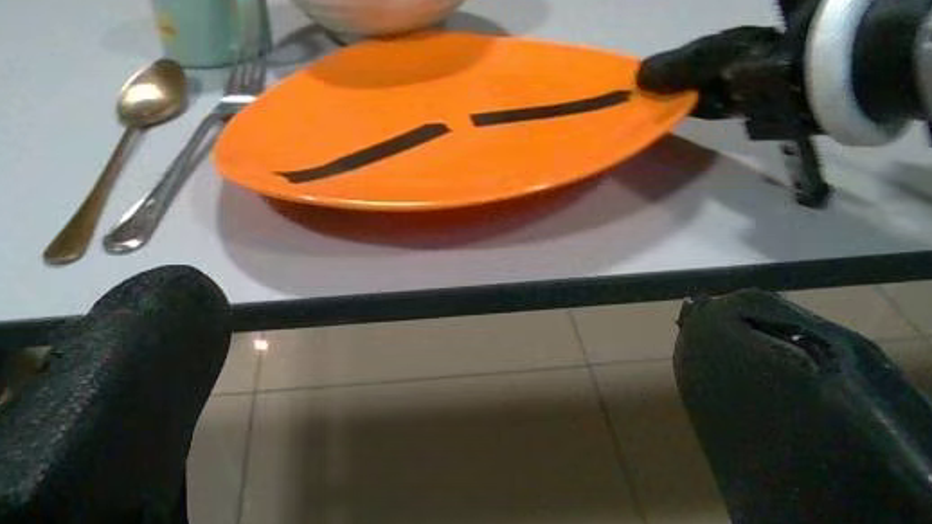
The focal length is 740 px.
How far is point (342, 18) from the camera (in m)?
0.438
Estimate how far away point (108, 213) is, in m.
0.347
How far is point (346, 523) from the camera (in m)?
0.945
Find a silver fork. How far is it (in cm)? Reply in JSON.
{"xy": [135, 225], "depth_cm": 33.5}
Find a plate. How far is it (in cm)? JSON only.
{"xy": [430, 121], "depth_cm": 38.1}
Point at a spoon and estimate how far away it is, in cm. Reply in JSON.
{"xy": [155, 94], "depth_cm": 41.6}
